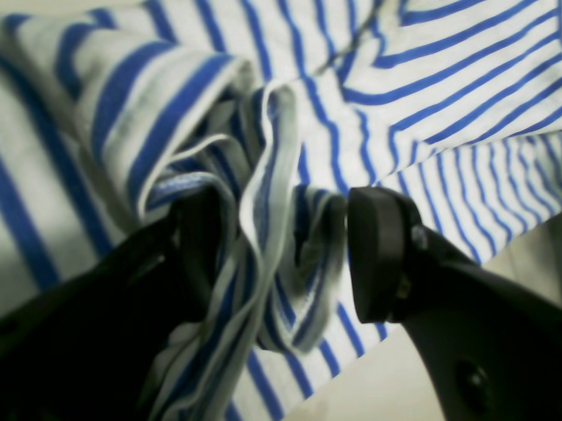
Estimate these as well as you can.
Q: Need depth of the spot at <466, 355> from the camera. I need it in inches.
A: About 2.7 in
Q: How far does the spot at <509, 132> lie from the point of view of this shot? I need it in inches.
A: About 8.4 in
Q: Quick one: depth of the spot at <519, 292>? I need it in inches.
A: About 2.4 in
Q: Is it the spot at <401, 252> or the spot at <478, 221> that's closer to the camera?
A: The spot at <401, 252>
Q: So how far away from us is the spot at <557, 121> in this picture? I need it in inches.
A: About 9.2 in
Q: i need the depth for the spot at <410, 117>
I need it in inches.
A: About 7.0 in
